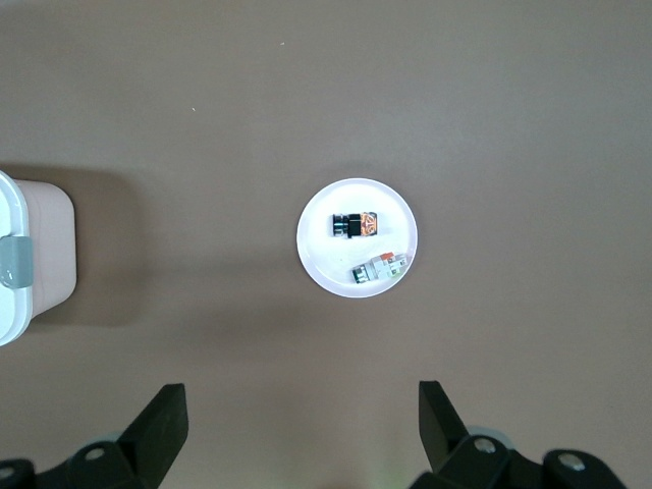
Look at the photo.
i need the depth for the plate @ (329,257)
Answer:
Maybe 62.6cm.
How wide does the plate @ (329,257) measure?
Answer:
Best guess: 18.6cm.
